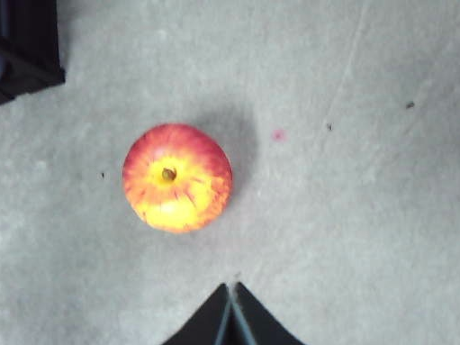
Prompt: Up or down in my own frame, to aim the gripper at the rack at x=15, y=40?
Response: The gripper should go up.

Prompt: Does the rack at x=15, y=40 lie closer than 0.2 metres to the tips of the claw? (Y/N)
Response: N

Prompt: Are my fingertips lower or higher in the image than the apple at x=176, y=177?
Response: The fingertips are lower in the image.

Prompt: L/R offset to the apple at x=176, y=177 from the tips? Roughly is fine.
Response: Probably 0.04 metres to the left.

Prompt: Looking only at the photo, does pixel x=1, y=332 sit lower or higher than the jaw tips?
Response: In the photo, pixel x=1, y=332 appears lower than the jaw tips.

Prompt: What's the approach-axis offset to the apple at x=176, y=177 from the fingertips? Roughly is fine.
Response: I'd say 0.14 metres.

